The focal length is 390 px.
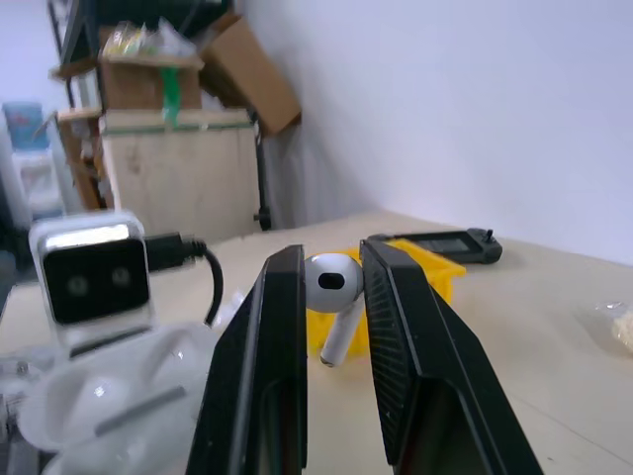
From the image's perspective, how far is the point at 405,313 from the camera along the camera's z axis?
0.067 meters

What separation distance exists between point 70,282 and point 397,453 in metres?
0.165

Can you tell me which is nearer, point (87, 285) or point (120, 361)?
point (120, 361)

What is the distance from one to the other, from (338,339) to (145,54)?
1057mm

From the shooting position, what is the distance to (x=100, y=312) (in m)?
0.187

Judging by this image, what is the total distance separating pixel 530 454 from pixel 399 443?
0.068 feet

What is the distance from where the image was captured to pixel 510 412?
0.057 meters

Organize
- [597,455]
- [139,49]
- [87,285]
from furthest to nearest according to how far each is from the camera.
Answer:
1. [139,49]
2. [597,455]
3. [87,285]

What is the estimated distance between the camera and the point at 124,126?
0.954m

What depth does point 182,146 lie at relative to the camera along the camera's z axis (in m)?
1.032

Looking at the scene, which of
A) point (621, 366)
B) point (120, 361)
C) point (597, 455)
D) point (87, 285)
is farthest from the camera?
point (621, 366)

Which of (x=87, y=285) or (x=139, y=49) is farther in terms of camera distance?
(x=139, y=49)

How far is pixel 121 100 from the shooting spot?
0.976 meters

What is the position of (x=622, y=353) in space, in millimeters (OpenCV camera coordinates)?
(314, 119, 387)

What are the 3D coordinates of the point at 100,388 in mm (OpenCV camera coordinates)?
(-61, 44, 112)

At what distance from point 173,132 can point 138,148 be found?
0.097m

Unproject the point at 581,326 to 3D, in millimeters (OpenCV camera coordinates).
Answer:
(307, 103, 437)

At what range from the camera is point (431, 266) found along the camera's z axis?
463 mm

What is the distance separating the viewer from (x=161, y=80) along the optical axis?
1006 mm

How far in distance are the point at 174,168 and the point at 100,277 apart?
91.4cm

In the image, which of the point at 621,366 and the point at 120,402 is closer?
the point at 120,402

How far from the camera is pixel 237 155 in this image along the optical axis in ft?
3.673

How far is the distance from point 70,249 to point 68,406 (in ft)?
0.280
